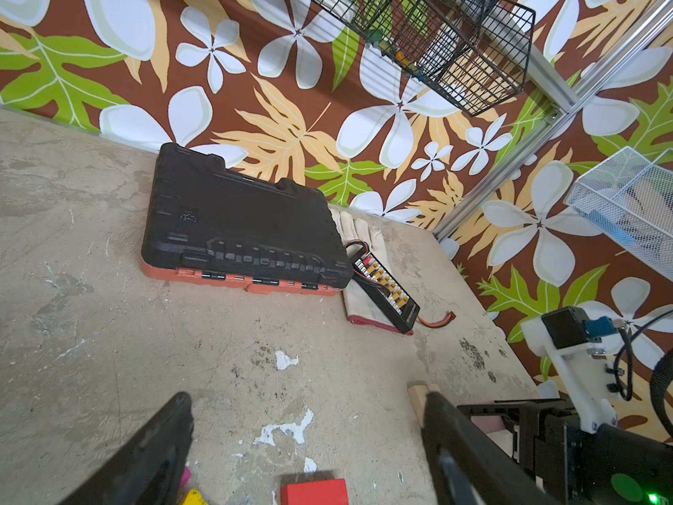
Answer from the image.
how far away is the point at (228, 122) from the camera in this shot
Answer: 18.3 inches, roughly.
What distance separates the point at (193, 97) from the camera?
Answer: I'd estimate 16.6 inches.
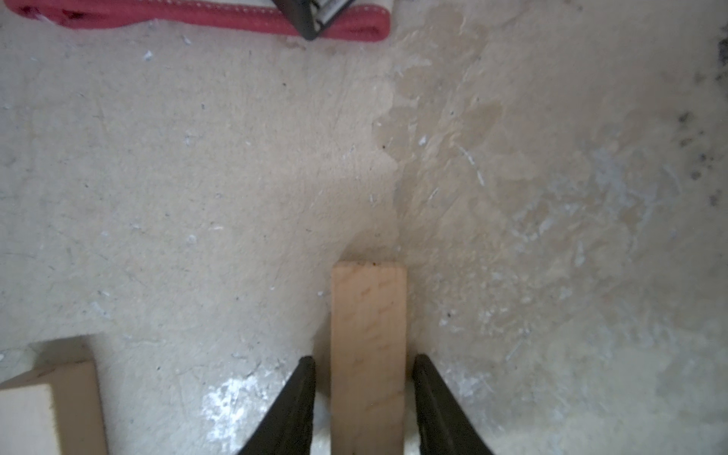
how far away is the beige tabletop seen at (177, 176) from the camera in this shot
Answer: 3.8 inches, roughly.
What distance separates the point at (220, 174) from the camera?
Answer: I'd estimate 3.8 inches.
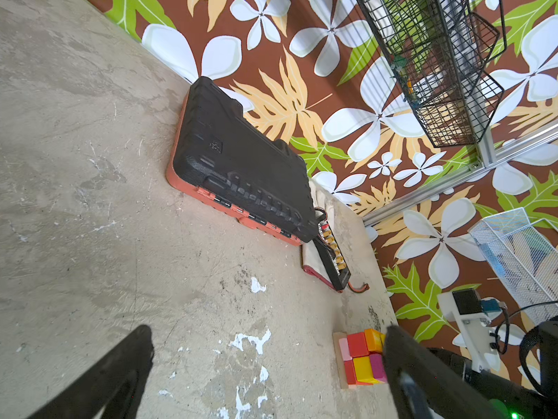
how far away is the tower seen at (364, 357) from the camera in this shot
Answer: 14.5 inches, roughly.
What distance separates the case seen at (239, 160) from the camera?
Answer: I'd estimate 13.0 inches.
